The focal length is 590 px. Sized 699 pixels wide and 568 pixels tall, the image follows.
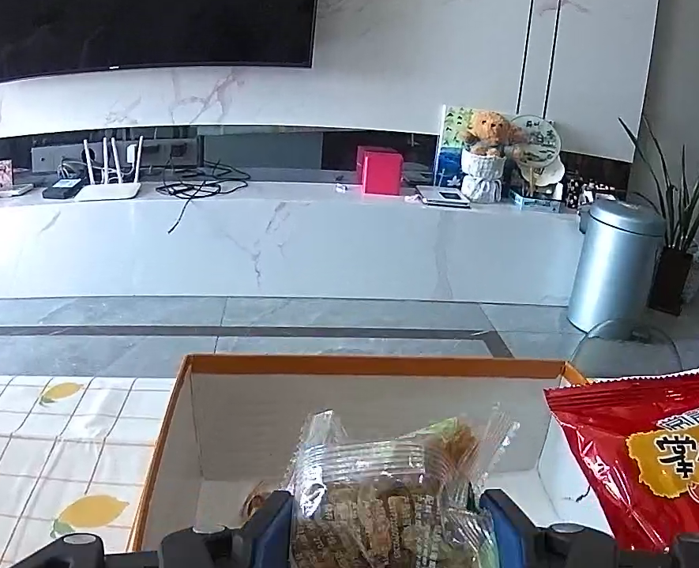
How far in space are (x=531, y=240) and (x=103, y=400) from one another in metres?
1.467

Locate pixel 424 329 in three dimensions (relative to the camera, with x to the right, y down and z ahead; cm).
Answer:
(20.5, 12.4, 159.8)

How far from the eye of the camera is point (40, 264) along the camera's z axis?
161.0cm

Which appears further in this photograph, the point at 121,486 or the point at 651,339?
the point at 651,339

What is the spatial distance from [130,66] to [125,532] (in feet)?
5.026

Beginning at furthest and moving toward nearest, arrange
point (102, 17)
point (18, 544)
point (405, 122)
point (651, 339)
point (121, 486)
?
point (405, 122) > point (651, 339) > point (102, 17) > point (121, 486) > point (18, 544)

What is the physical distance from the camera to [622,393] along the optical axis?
18.6 cm

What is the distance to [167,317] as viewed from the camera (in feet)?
5.177

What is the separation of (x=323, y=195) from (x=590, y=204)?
0.790 meters

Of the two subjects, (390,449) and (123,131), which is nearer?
(390,449)

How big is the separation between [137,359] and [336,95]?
38.57 inches

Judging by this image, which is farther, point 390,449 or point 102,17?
point 102,17

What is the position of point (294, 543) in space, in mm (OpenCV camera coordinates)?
(-13, 58, 123)

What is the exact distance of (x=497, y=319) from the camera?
168.6 centimetres

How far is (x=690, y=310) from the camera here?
74.89 inches

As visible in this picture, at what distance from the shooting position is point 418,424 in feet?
1.393

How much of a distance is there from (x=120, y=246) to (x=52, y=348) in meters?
0.373

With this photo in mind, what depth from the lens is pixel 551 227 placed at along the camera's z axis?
1721mm

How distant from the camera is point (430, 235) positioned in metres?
1.704

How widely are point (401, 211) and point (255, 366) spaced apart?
1.319 m

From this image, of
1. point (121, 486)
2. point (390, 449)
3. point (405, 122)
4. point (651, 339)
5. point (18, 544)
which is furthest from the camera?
point (405, 122)

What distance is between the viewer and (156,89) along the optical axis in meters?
1.701

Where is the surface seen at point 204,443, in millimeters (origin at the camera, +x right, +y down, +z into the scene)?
(-109, 116, 417)
